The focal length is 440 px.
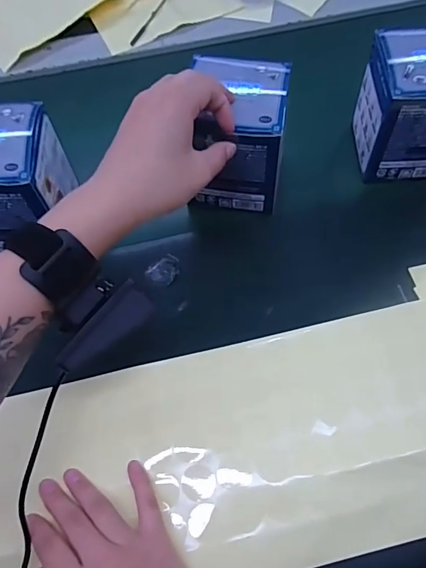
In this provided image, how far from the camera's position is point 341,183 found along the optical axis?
55.4 cm

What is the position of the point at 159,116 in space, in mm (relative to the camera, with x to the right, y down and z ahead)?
(-31, -96, 272)

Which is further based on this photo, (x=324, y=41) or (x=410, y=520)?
(x=324, y=41)

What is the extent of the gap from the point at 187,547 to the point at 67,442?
0.370 feet

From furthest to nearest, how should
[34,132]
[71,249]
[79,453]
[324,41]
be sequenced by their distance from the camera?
[324,41], [34,132], [79,453], [71,249]

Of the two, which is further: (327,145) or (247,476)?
(327,145)

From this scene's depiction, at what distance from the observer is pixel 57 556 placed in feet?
0.828

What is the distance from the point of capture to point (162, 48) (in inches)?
21.10

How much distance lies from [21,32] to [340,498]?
0.586 metres

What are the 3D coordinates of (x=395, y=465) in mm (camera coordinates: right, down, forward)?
(128, 127, 285)

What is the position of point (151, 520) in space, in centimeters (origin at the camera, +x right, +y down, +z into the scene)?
(-4.1, 15.9, 27.6)

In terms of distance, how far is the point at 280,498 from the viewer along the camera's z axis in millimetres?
282

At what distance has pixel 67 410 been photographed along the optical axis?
31.4 cm

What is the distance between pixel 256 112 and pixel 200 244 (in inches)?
5.15

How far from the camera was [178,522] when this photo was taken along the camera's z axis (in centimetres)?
28.2

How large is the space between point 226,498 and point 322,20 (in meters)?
0.529

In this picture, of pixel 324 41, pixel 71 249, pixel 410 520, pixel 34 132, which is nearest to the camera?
pixel 71 249

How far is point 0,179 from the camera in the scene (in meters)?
0.333

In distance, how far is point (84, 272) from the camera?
260mm

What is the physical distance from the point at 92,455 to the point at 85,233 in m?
0.167

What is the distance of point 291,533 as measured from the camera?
0.896ft

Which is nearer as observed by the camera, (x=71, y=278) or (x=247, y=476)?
(x=71, y=278)

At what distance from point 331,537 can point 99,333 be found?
0.206 m
